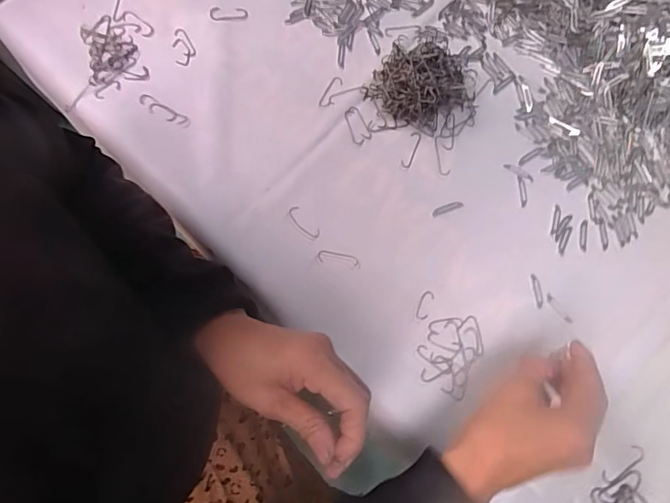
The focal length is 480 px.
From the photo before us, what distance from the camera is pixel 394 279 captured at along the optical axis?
1.564 ft

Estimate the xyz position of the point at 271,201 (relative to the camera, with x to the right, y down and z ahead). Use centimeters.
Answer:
(-6.6, -5.1, 49.7)

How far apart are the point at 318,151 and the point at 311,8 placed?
179 mm

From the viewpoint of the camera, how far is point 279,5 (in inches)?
21.72

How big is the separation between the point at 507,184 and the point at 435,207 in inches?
3.12

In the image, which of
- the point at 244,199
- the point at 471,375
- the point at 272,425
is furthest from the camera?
the point at 272,425

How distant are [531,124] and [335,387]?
1.244 ft

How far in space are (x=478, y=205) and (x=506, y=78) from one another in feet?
0.50

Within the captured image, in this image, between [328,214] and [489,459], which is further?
[328,214]

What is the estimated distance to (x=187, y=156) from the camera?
0.51m

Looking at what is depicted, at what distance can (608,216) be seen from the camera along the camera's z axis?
0.49 m

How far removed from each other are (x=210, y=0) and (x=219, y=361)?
0.43 m

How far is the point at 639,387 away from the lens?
0.45m

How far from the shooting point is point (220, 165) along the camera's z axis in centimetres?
50.7

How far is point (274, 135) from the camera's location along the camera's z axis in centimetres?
51.6

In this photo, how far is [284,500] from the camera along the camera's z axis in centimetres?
53.4

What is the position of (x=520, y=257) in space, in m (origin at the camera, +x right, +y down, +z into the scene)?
(0.185, 0.006, 0.479)

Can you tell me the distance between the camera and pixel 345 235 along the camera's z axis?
1.604 feet

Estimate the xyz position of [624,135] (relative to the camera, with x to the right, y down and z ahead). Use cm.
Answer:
(30.2, -12.1, 50.1)

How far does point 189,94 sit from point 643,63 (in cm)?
48.9

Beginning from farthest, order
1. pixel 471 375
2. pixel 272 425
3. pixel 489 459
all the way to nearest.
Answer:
1. pixel 272 425
2. pixel 471 375
3. pixel 489 459

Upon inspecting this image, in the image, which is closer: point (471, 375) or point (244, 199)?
point (471, 375)

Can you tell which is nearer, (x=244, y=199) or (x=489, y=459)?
(x=489, y=459)
